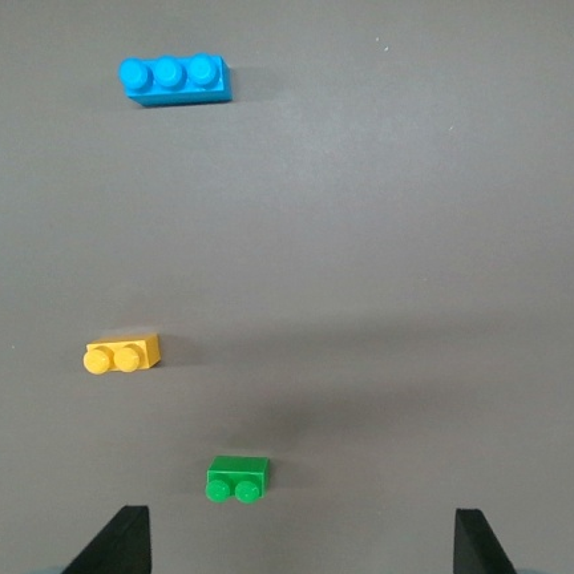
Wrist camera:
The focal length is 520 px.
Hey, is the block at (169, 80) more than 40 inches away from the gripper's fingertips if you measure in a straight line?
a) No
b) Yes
a
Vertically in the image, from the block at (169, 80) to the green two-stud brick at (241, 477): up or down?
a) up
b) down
b
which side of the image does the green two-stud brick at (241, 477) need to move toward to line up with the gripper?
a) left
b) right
b
